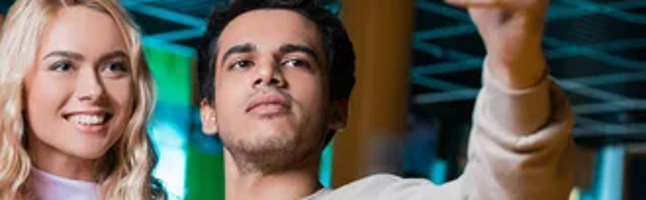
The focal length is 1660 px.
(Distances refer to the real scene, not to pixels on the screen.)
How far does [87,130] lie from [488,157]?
1195 mm

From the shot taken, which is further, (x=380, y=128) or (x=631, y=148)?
(x=631, y=148)

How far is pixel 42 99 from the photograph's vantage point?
9.02ft

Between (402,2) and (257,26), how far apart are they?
4.03 metres

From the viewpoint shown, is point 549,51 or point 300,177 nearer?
point 300,177

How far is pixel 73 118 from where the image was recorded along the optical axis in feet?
8.98

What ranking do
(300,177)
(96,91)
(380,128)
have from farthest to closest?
(380,128) > (96,91) > (300,177)

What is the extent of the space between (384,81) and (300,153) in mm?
4038

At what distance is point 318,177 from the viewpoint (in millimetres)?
2309

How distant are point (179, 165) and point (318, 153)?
19.2 feet

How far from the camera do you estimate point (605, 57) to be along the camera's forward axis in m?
8.39

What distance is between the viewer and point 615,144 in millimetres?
11186

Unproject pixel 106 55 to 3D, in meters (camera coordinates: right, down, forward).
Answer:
(-0.36, -0.07, 2.77)

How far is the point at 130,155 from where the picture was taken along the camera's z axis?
9.33 ft

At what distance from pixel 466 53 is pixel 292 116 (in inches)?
248

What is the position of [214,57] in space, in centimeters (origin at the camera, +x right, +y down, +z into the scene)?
(-16, -6, 243)

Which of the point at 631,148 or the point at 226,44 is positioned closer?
the point at 226,44

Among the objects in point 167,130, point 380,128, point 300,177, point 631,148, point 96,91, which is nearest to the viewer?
point 300,177

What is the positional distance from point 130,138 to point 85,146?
11cm

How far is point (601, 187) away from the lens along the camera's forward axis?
1144cm

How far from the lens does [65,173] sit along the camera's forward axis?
9.30 feet

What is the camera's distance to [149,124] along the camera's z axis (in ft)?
9.56

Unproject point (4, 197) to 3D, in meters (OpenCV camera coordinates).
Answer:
(-0.53, 0.16, 2.78)
